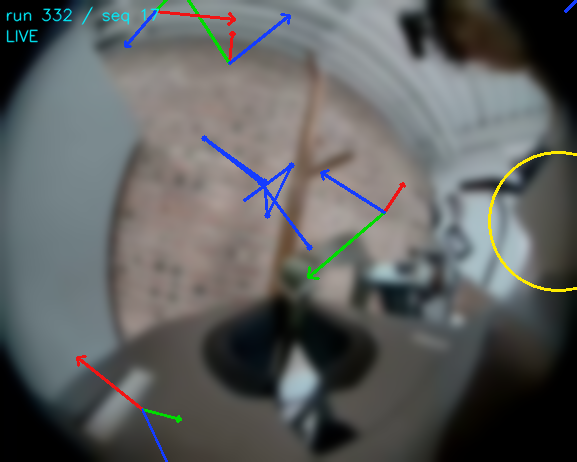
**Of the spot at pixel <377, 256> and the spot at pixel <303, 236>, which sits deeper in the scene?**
The spot at pixel <377, 256>.

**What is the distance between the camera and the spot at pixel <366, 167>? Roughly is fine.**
76 centimeters.

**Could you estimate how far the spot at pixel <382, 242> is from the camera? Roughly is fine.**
82 centimeters.

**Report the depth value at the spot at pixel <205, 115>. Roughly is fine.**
44 centimeters.

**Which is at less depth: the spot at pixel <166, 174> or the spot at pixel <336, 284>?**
The spot at pixel <166, 174>.

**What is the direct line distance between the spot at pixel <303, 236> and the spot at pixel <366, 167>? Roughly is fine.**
64 centimeters.

